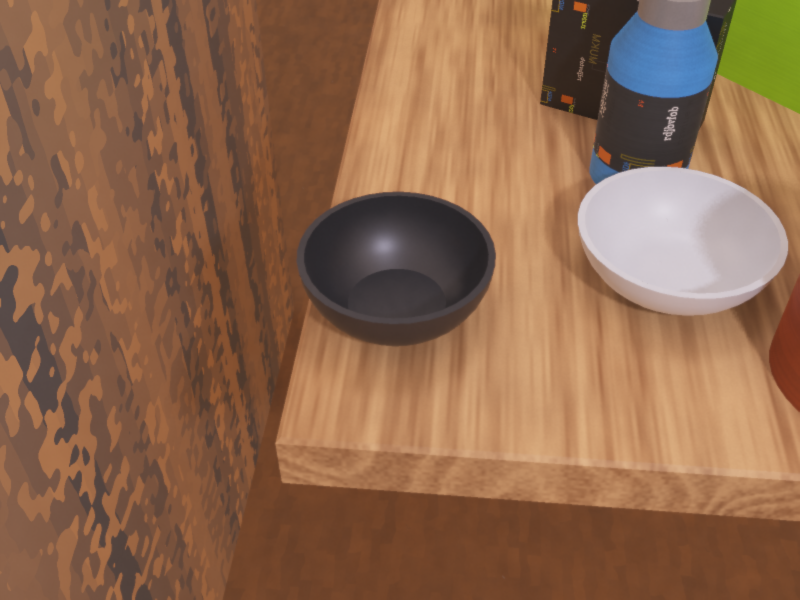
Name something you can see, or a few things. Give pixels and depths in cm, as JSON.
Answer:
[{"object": "bowl", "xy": [680, 239], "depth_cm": 42.0}]

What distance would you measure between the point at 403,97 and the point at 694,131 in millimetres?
169

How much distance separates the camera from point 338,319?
35.2cm

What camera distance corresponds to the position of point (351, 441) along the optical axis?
13.55 inches

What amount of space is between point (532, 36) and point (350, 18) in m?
1.479

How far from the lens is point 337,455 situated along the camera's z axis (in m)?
0.348

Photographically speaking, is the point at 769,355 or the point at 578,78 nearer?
the point at 769,355

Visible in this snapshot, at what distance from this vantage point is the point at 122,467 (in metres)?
0.673

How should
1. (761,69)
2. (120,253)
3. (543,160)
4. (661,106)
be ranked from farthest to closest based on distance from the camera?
(120,253) > (761,69) > (543,160) > (661,106)

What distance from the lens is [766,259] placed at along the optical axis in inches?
15.26

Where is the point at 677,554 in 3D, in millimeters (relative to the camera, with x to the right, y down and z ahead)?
(318, 292, 1036)

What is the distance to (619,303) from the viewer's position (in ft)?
1.301

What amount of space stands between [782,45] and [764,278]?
0.632ft

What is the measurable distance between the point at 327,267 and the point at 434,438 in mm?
94

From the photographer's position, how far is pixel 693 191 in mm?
419

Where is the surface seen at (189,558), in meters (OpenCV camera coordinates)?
(-0.201, 0.247, 0.862)

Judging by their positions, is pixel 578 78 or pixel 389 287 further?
pixel 578 78

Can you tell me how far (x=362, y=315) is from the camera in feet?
1.137
